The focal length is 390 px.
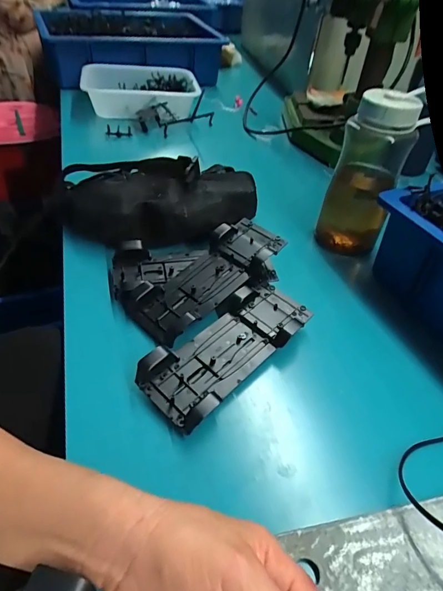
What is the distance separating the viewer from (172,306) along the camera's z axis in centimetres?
42.9

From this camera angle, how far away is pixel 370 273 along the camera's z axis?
524 mm

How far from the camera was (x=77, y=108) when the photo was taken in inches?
34.17

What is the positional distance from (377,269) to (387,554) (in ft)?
1.08

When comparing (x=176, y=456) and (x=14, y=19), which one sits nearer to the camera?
(x=176, y=456)

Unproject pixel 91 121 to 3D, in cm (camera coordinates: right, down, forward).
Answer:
(-28.0, -37.5, 83.7)

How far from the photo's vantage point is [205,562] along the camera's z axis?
18.9cm

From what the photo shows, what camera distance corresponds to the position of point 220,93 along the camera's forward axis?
1.16 m

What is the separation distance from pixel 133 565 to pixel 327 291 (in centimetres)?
42.5

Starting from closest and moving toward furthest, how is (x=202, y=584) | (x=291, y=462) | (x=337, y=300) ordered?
1. (x=202, y=584)
2. (x=291, y=462)
3. (x=337, y=300)

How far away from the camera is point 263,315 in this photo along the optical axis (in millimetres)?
427

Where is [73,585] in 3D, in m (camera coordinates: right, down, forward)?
(-0.078, 0.152, 0.203)

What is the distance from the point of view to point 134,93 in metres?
0.82

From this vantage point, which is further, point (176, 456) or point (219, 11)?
point (219, 11)

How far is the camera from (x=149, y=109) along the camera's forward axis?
814 mm

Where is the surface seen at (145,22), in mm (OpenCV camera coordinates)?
(-201, -725, 1028)

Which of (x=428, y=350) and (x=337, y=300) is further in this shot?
(x=337, y=300)

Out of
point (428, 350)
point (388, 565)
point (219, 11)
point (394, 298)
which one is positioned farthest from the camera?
point (219, 11)

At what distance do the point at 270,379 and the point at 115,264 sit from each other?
9.25 inches

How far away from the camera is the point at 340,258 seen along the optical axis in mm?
564

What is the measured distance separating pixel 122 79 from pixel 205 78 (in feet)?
0.98

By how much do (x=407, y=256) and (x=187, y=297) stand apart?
0.26 metres

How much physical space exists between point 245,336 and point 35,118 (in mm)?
1333
